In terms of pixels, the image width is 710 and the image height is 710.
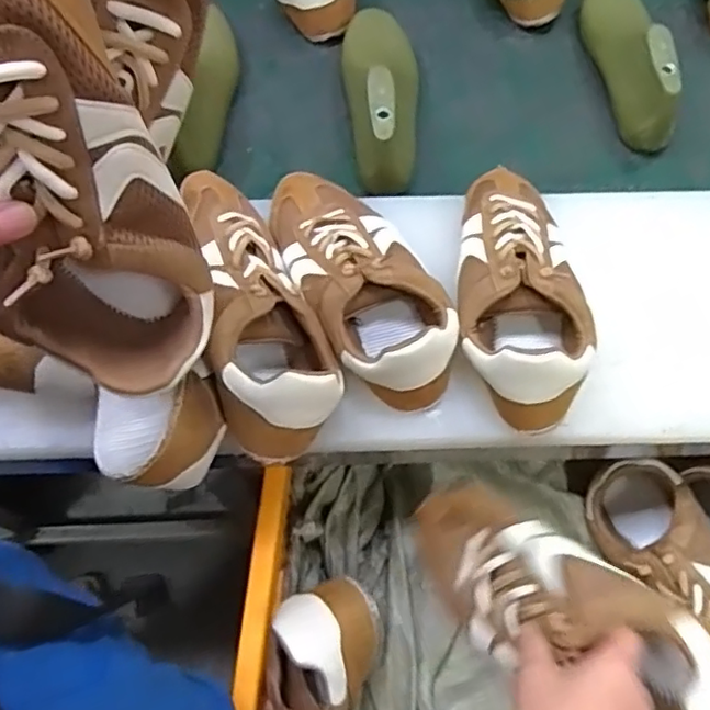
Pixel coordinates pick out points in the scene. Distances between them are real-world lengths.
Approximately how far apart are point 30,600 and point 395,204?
0.458m

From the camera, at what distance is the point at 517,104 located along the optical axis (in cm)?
76.4

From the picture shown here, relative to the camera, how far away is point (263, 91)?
78.2 cm

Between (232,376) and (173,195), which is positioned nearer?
(173,195)

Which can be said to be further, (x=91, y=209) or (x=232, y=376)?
(x=232, y=376)

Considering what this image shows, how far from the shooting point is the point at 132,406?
1.640 ft

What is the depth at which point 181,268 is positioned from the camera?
344 millimetres

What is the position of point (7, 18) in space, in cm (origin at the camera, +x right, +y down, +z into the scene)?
(-13.0, -12.6, 24.3)

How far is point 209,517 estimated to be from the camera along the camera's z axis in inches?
47.10

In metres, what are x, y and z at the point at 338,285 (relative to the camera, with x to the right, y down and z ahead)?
(-0.013, -0.056, 0.533)

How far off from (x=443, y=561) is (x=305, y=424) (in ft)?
0.503

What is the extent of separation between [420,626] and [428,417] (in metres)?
0.217

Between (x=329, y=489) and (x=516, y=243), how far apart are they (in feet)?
0.989

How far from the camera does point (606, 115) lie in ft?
2.477

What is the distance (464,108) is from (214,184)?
1.113ft

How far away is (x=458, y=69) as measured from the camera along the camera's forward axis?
78.3 cm

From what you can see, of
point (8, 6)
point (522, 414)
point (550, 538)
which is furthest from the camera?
point (522, 414)

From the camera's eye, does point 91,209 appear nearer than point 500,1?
Yes

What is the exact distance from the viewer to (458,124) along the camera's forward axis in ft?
2.419

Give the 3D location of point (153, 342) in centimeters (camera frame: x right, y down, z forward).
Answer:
(-11.4, -0.8, 38.6)

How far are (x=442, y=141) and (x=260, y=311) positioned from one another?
344mm

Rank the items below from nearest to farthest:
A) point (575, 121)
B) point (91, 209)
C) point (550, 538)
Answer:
point (91, 209) → point (550, 538) → point (575, 121)

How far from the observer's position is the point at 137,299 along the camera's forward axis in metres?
0.411
